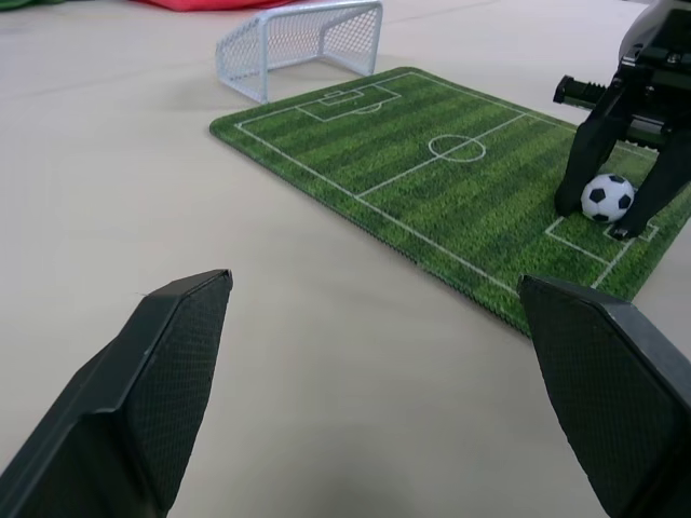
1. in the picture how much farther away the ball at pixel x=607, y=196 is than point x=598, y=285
0.03 m
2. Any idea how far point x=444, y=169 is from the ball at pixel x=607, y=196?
0.08 m
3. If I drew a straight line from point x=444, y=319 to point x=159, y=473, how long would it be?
0.11 m
